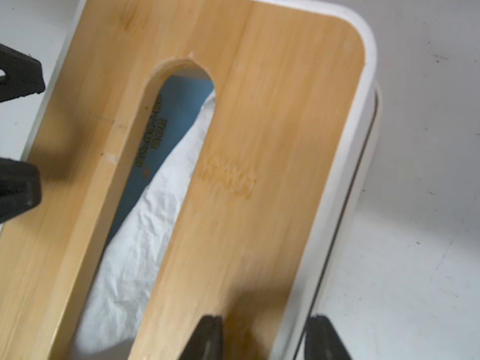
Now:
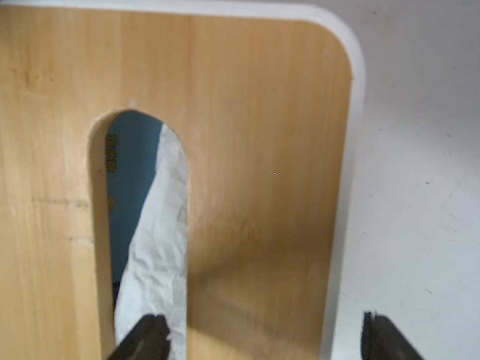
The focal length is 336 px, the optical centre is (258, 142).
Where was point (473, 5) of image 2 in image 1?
[434, 75]
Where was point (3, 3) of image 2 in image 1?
moved
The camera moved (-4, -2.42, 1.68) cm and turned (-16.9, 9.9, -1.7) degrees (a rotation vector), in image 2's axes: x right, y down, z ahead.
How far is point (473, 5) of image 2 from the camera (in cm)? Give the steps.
In image 1: (434, 75)
Lens distortion: small, but non-square pixels can throw off triangulation
Depth by eye ≈ 16.9 cm
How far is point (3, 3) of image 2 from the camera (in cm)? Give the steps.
In image 1: it moved, so can't triangulate
Depth by eye ≈ 8.9 cm
